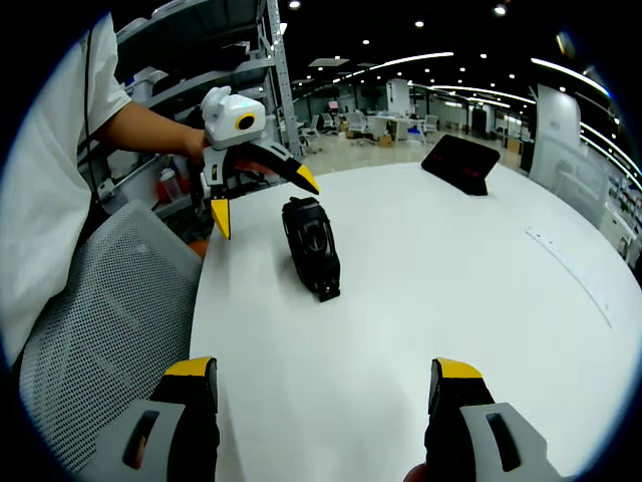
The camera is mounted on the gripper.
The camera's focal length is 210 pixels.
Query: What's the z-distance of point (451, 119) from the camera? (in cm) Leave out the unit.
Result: 413.6
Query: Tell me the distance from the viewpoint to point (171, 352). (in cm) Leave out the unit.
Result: 19.3
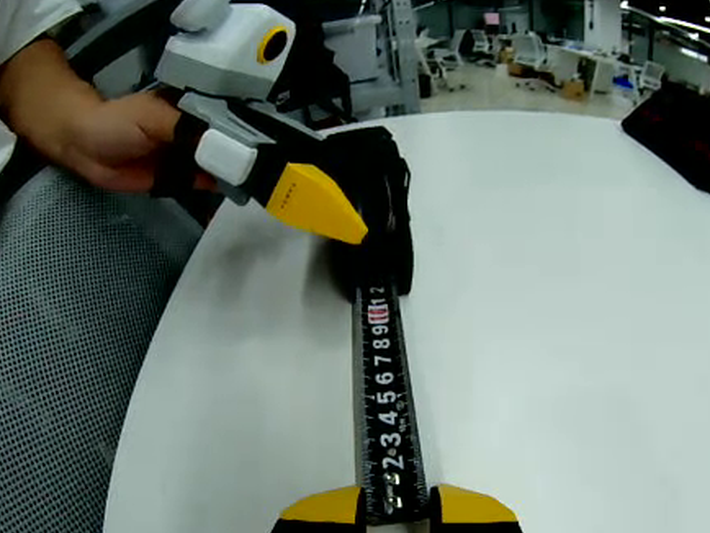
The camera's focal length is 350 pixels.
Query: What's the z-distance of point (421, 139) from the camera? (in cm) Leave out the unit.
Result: 40.0
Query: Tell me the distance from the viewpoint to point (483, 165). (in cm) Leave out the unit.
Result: 30.6
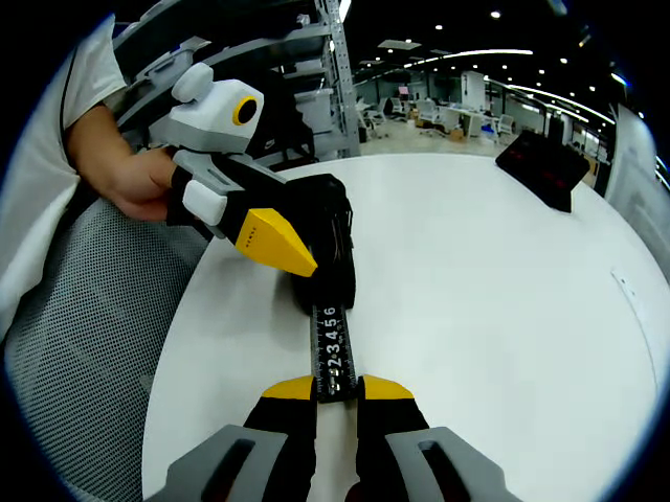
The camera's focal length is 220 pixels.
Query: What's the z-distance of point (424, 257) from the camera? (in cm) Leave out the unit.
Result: 19.8
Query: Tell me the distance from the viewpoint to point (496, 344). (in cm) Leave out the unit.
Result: 12.7
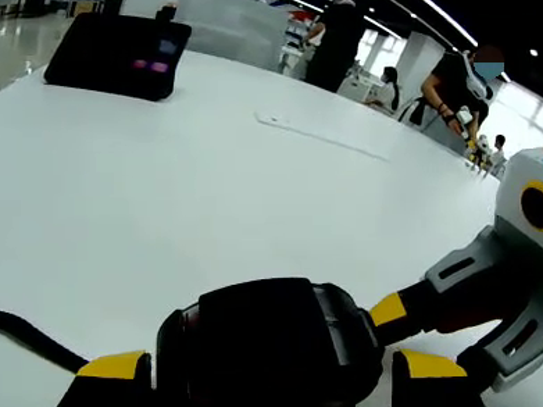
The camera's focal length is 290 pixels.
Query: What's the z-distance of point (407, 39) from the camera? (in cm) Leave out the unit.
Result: 524.2
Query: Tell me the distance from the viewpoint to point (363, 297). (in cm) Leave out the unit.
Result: 22.4
